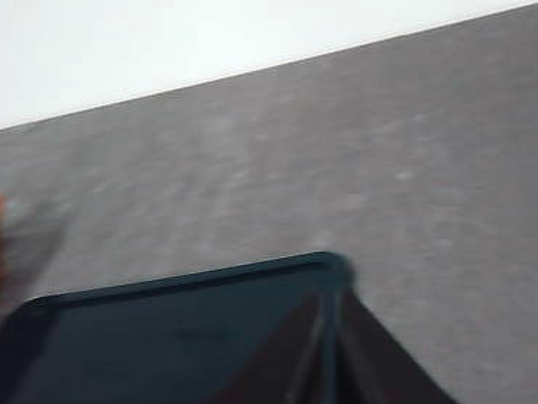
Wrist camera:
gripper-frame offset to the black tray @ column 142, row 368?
left by 115 millimetres; down by 202 millimetres; forward by 231 millimetres
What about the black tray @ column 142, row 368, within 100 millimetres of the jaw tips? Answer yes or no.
no
